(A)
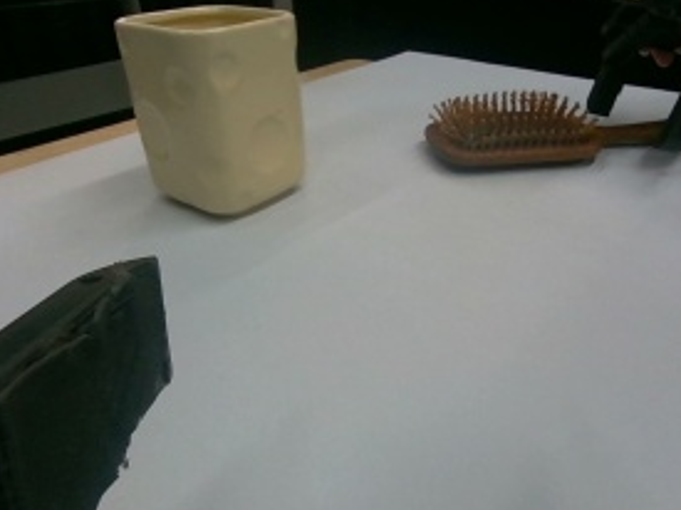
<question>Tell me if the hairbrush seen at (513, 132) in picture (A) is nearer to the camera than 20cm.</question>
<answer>no</answer>
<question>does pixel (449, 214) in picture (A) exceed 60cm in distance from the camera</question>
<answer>no</answer>
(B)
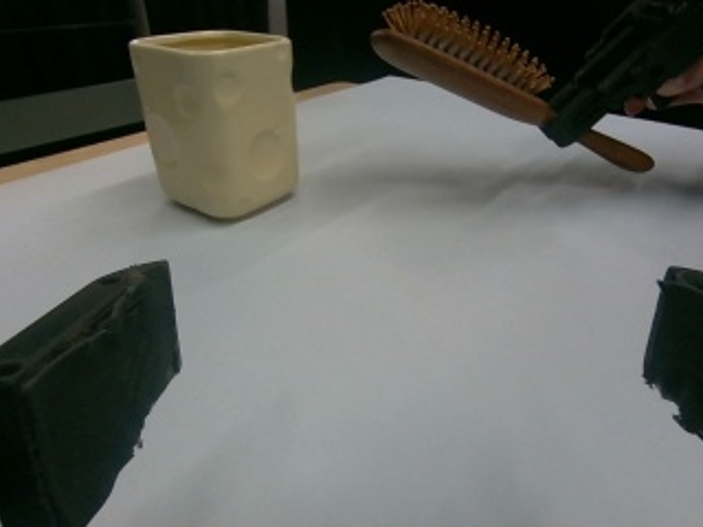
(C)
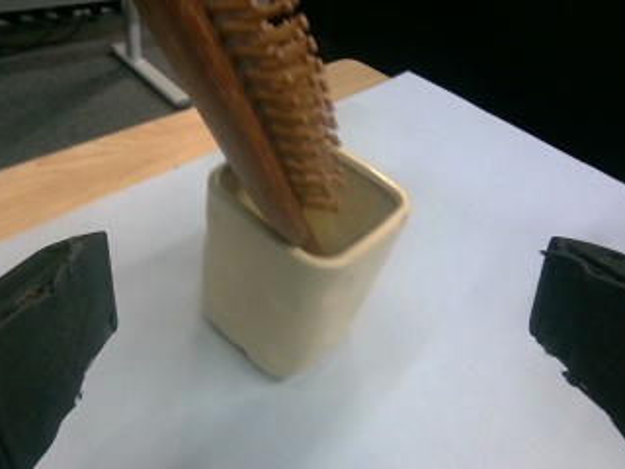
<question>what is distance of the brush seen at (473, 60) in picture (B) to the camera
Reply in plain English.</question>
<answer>The camera is separated from the brush seen at (473, 60) in picture (B) by 33.5cm.</answer>
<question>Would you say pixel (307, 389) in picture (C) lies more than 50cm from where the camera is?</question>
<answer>no</answer>
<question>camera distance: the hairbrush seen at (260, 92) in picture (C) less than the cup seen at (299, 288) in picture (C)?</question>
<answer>yes</answer>
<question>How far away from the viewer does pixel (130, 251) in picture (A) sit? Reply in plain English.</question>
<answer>The z-distance from the camera to pixel (130, 251) in picture (A) is 31.3cm.</answer>
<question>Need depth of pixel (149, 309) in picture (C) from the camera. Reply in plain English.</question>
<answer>The depth at pixel (149, 309) in picture (C) is 26.4cm.</answer>
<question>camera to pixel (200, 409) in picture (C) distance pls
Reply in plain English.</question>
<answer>The camera sees pixel (200, 409) in picture (C) at a depth of 23.0cm.</answer>
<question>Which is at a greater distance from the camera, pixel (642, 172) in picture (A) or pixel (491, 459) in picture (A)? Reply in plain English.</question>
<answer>Measured from the camera, the farther of pixel (642, 172) in picture (A) and pixel (491, 459) in picture (A) is pixel (642, 172) in picture (A).</answer>
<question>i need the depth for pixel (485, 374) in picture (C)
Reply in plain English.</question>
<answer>Pixel (485, 374) in picture (C) lies at roughly 28.9cm from the camera.</answer>
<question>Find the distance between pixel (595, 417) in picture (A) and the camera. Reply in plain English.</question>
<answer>The z-distance from the camera to pixel (595, 417) in picture (A) is 19.5cm.</answer>
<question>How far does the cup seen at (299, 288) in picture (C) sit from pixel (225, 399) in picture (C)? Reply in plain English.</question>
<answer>From pixel (225, 399) in picture (C) to the cup seen at (299, 288) in picture (C) it is 9.7cm.</answer>
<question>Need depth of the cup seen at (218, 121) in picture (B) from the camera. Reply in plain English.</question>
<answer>The estimated depth of the cup seen at (218, 121) in picture (B) from the camera is 29.0cm.</answer>
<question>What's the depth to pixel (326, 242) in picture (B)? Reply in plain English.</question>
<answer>The depth of pixel (326, 242) in picture (B) is 31.2cm.</answer>
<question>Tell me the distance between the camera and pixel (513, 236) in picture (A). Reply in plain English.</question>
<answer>Looking through the camera, pixel (513, 236) in picture (A) is about 31.0cm away.</answer>
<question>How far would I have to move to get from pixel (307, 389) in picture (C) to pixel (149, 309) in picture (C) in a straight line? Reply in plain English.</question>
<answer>A string stretched from pixel (307, 389) in picture (C) to pixel (149, 309) in picture (C) would measure 11.1cm.</answer>
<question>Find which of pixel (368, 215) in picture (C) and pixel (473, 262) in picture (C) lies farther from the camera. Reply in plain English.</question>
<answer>Of pixel (368, 215) in picture (C) and pixel (473, 262) in picture (C), the more remote from the camera is pixel (473, 262) in picture (C).</answer>
